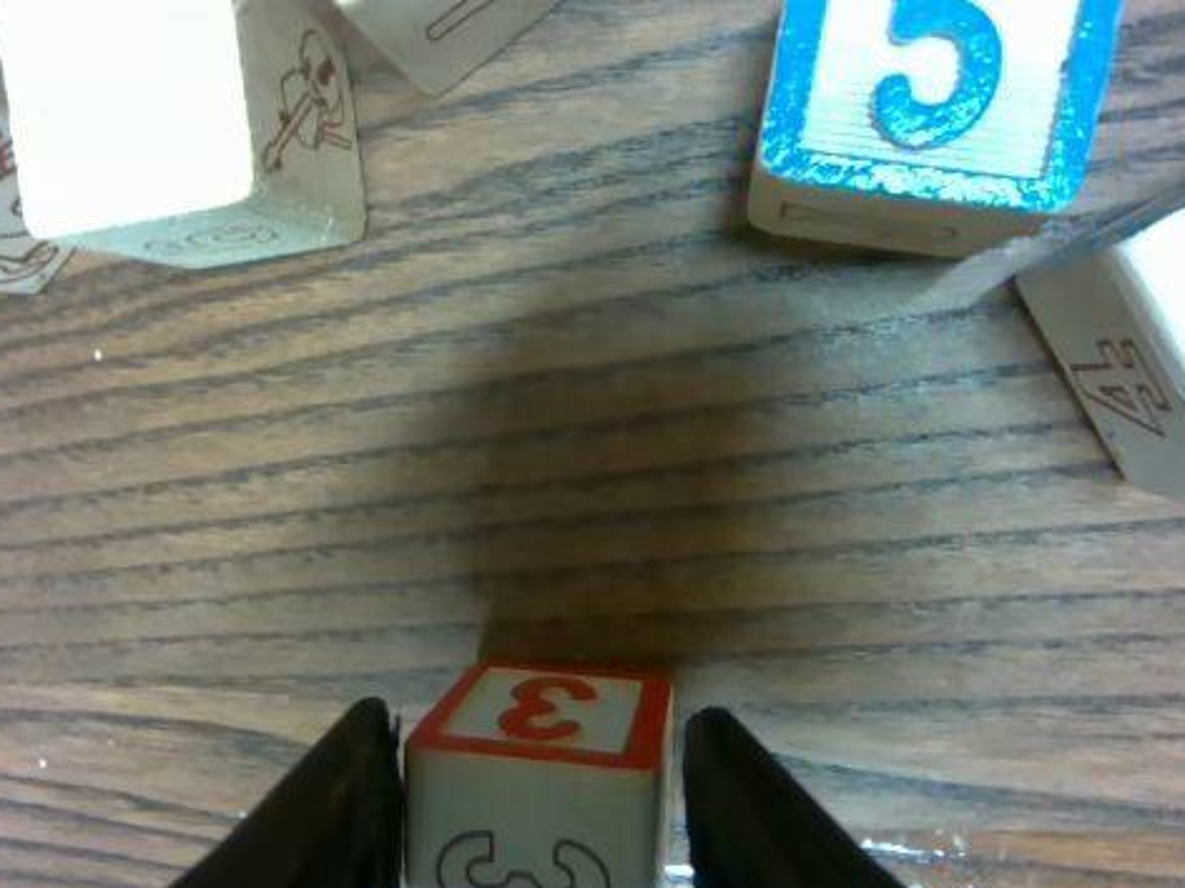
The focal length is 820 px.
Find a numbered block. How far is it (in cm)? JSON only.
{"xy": [935, 99], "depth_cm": 7.8}
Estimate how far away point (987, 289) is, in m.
0.106
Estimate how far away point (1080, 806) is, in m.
0.109
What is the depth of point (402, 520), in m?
0.123
